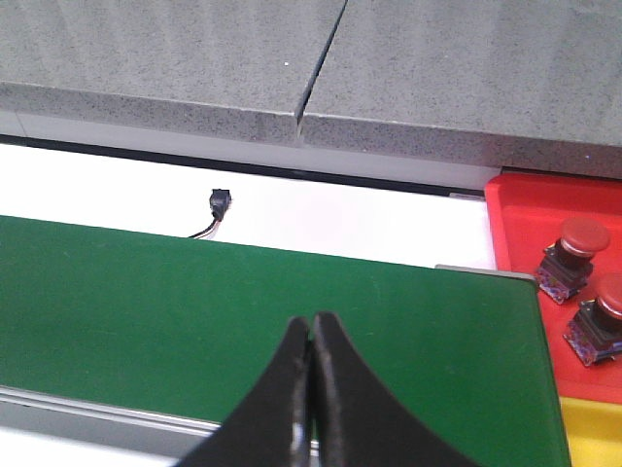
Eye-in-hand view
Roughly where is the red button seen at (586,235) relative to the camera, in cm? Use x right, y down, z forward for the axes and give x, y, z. (22.7, 1.1, 39.4)
